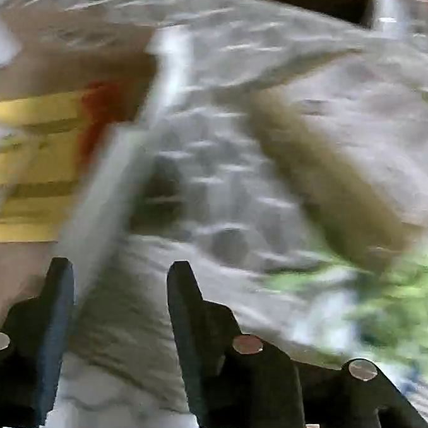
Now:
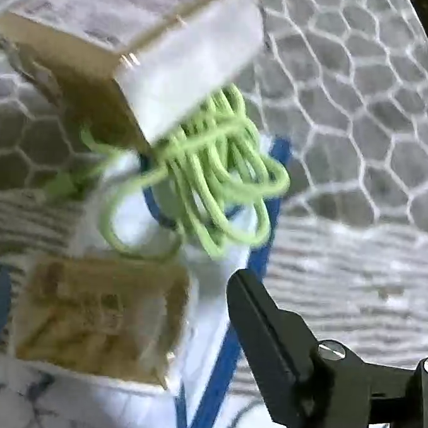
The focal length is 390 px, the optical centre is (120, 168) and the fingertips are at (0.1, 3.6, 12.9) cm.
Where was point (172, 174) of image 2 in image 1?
[390, 309]
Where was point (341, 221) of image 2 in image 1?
out of view
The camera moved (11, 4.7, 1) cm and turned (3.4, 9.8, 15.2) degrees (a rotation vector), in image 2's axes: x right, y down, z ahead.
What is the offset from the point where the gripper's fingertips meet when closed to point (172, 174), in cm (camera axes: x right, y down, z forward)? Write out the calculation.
Same point in image 1: (390, 309)
Lens distortion: too large to triangulate
Depth by eye ≈ 17.6 cm
Right of the camera = (x - centre x) × depth / focal length = (172 - 120) × 17.6 / 390 = 2.3 cm
Down from the camera = (y - centre y) × depth / focal length = (174 - 168) × 17.6 / 390 = 0.3 cm
From the fingertips = (right, down, depth) - fingertips = (2.3, 0.3, 17.6) - (0.1, 3.6, 12.9) = (2.2, -3.3, 4.7) cm
Would the fingertips close on that exact spot? no
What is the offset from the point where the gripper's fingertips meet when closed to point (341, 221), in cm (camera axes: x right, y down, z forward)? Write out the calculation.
Same point in image 1: out of view, so can't triangulate
Depth by eye ≈ 17.7 cm
Right of the camera ≈ 11.5 cm
Down from the camera ≈ 2.7 cm
From the fingertips = (right, down, depth) - fingertips = (11.5, 2.7, 17.7) - (0.1, 3.6, 12.9) = (11.4, -0.9, 4.8) cm
Would the fingertips close on that exact spot? no
